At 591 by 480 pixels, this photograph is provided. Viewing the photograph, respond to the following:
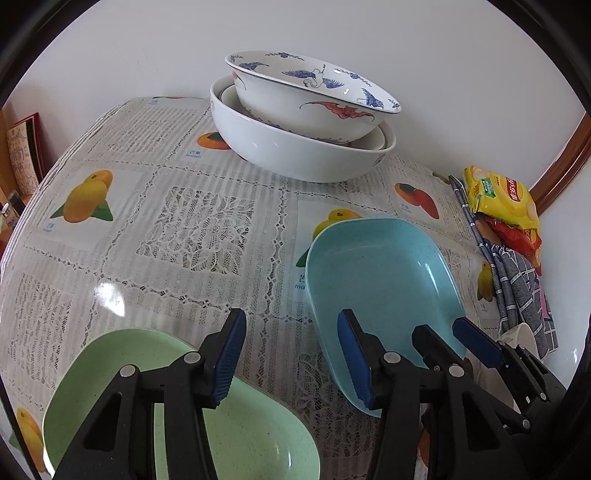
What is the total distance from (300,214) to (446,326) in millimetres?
166

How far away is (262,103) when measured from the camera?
15.0 centimetres

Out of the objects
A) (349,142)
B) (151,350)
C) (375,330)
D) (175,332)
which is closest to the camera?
(151,350)

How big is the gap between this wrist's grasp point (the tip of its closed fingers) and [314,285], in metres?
0.03

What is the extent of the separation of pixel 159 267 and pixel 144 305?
2.9cm

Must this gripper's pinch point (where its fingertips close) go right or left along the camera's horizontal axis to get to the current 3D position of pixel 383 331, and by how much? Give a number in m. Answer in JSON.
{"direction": "right", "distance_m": 0.069}

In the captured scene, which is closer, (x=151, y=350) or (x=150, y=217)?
(x=151, y=350)

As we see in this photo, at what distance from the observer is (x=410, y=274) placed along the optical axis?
0.18m

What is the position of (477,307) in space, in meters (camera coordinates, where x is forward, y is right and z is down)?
(0.210, 0.234, 0.062)

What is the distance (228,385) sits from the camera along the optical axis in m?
0.08

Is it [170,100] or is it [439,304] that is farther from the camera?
[170,100]

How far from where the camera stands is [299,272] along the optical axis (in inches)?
6.55

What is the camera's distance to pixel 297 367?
0.13 m

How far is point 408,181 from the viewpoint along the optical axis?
29.1 cm

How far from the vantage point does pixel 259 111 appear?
16.1 centimetres

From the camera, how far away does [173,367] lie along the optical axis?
0.221ft

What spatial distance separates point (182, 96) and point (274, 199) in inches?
10.36

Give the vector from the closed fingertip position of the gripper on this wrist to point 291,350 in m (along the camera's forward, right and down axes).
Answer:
(0.008, 0.000, 0.025)

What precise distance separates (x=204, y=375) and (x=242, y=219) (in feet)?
0.42

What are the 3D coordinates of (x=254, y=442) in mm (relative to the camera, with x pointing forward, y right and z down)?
(95, -21, 104)

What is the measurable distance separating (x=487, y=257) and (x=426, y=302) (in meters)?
0.21

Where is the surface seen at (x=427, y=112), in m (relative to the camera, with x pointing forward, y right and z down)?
(0.273, 0.229, -0.243)

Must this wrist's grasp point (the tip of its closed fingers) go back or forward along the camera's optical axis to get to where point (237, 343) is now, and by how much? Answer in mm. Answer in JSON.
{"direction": "back", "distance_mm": 32}

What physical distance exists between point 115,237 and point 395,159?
1.252 ft

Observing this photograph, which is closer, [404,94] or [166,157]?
[166,157]

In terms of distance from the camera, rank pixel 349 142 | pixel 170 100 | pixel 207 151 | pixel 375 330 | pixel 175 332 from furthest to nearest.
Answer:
pixel 170 100
pixel 207 151
pixel 349 142
pixel 375 330
pixel 175 332

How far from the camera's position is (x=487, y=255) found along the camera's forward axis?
259 mm
